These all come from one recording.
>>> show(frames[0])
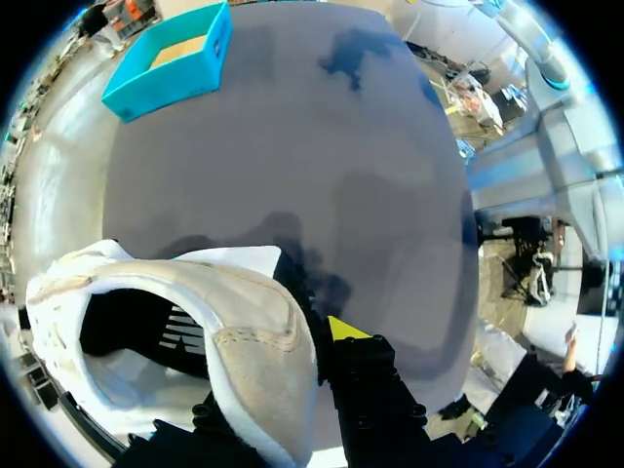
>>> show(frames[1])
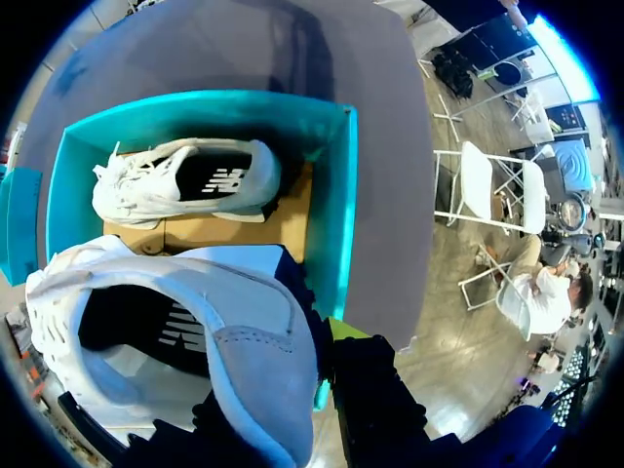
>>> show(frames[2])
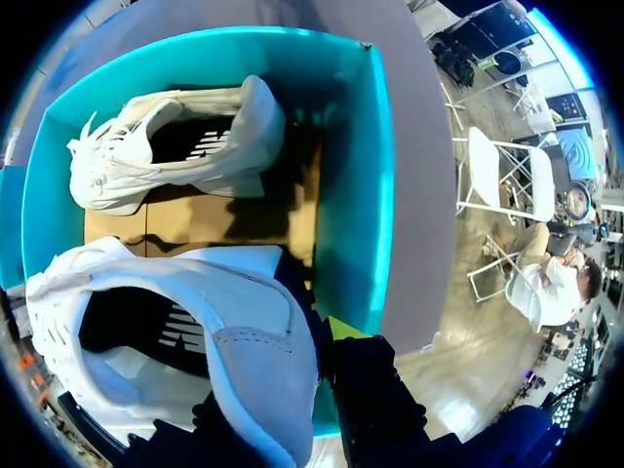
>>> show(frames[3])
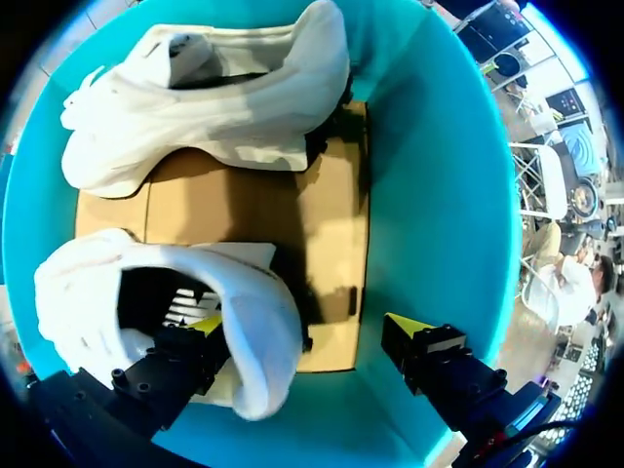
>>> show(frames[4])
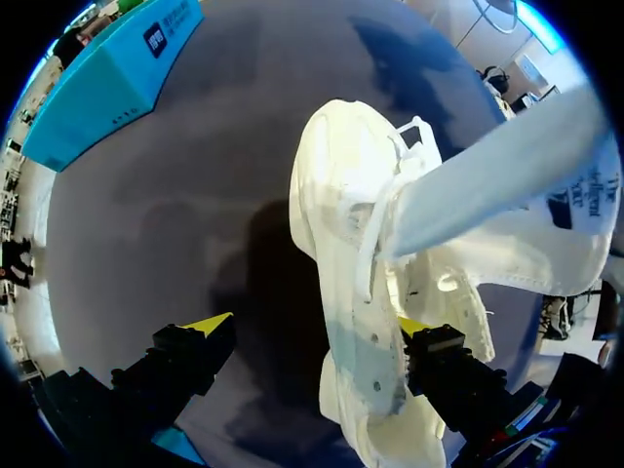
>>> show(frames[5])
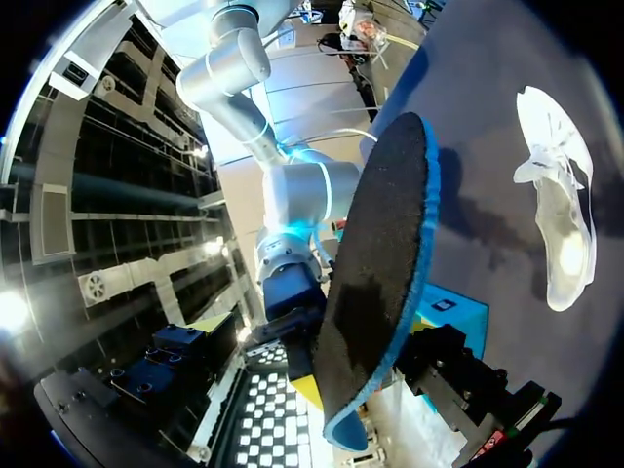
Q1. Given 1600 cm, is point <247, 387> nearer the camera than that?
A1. yes

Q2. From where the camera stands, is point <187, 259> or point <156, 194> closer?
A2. point <156, 194>

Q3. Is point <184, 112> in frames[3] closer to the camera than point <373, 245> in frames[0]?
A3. yes

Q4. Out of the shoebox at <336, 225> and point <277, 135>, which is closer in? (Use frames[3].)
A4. point <277, 135>

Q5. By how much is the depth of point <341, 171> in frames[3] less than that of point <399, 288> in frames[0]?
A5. 21.7 cm

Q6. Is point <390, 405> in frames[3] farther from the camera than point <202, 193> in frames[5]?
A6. no

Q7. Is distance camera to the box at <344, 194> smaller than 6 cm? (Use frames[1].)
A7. no

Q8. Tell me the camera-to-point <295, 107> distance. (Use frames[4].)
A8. about 18.3 cm

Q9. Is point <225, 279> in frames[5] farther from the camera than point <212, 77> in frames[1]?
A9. yes

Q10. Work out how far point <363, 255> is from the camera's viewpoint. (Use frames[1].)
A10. about 31.3 cm

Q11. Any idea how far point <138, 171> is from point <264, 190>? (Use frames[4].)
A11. about 15.7 cm

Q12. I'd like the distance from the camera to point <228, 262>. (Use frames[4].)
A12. about 16.2 cm

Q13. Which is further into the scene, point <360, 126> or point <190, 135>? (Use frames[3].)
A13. point <360, 126>

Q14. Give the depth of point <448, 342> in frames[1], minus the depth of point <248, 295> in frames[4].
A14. 125.0 cm

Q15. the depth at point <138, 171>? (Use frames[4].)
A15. about 16.3 cm

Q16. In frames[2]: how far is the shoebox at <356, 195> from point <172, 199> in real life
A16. about 20.3 cm

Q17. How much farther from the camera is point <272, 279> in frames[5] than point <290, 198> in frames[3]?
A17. 7.3 cm

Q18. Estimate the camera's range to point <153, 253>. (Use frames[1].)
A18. about 24.4 cm

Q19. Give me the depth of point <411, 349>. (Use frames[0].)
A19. about 39.3 cm

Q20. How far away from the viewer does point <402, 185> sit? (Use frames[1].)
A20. about 32.0 cm

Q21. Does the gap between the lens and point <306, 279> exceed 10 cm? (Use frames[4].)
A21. yes

